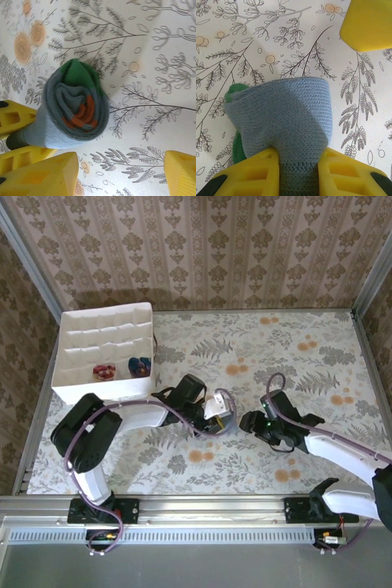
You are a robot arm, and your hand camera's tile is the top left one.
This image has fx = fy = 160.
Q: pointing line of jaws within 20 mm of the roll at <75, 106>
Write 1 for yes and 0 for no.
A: 0
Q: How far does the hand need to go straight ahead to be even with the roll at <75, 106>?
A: 4.4 cm
